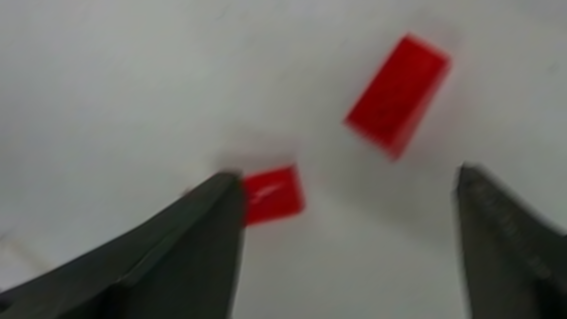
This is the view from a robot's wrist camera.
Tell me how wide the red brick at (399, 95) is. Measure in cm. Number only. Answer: 1.8
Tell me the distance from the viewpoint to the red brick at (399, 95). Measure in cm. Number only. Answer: 18.9
